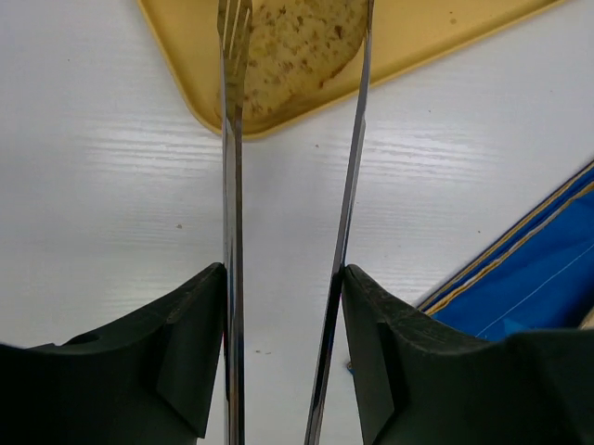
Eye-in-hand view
Q1. Estimate the camera's range to the yellow tray at (436,38). Reply in plain English.
A1. Roughly 9 inches.

Q2. Estimate the camera's range to the point at (506,37). Reply in plain English.
A2. Roughly 9 inches.

Q3. Estimate the camera's range to the point at (416,60). Reply in plain English.
A3. Roughly 9 inches.

Q4. Estimate the camera's range to the point at (256,235). Reply in plain English.
A4. Roughly 9 inches.

